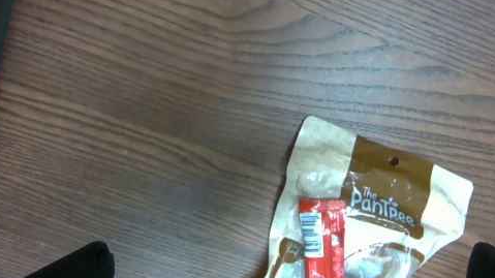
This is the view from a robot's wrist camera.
The side offset from the fingertips to the snack bag near (x=404, y=196) works out to 9.2 cm to the right.
The left/right gap between the gripper fingers and the red stick pack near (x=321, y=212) measures 2.7 cm to the right.
